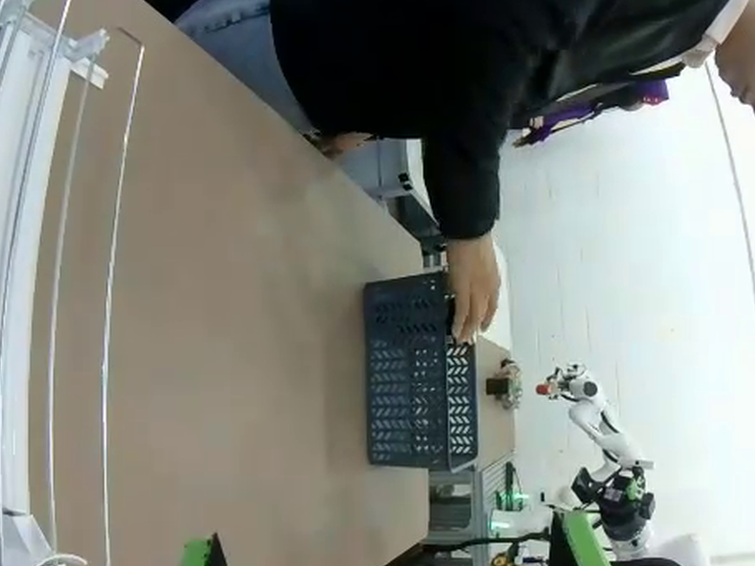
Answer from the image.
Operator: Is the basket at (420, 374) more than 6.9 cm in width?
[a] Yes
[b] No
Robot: [a] Yes
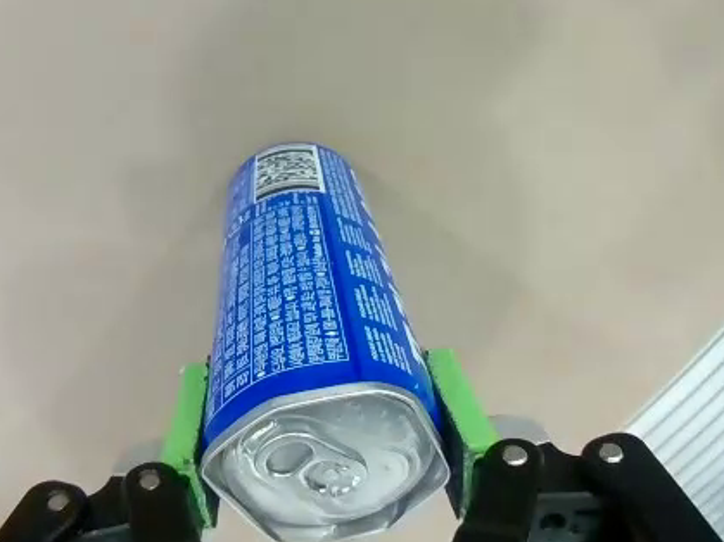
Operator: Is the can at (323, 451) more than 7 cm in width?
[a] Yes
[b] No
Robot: [b] No
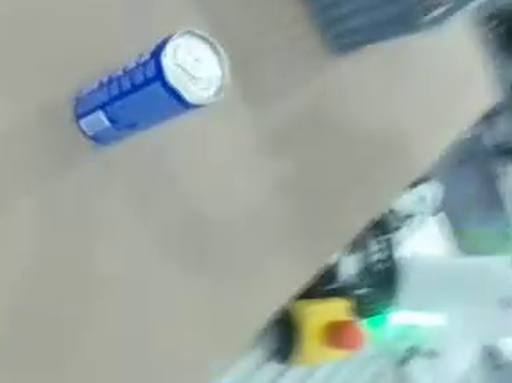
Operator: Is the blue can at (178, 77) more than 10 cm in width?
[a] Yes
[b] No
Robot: [b] No
